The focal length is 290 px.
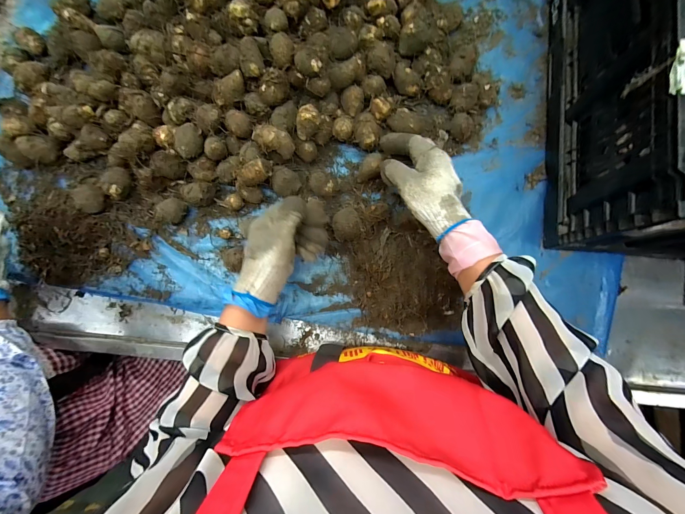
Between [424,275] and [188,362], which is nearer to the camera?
[188,362]

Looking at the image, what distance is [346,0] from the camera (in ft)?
1.492

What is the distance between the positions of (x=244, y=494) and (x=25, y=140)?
1.942 ft

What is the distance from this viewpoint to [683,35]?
0.879 feet

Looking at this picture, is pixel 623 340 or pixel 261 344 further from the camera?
pixel 623 340

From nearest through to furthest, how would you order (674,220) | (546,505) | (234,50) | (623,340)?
(546,505)
(674,220)
(234,50)
(623,340)

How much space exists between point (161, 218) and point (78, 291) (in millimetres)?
186

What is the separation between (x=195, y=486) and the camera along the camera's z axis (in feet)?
0.630

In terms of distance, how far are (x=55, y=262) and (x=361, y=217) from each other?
0.495 m

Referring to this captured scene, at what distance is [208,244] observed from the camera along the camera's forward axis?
0.472m

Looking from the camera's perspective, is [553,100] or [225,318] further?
[553,100]

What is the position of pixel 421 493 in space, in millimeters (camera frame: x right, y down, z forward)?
(47, 141, 171)

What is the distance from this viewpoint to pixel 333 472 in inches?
7.23

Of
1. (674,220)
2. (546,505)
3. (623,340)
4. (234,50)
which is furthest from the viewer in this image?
(623,340)

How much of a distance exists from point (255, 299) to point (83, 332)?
34.4cm

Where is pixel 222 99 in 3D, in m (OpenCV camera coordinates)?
(-0.179, -0.236, 0.429)

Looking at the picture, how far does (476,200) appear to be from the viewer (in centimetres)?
48.3

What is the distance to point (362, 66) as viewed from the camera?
461 mm

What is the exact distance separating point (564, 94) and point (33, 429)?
0.816 m

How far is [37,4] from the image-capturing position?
51.5 cm

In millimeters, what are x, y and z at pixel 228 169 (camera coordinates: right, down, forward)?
(-180, -137, 454)

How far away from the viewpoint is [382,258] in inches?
17.97

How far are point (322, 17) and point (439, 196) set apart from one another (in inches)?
13.56
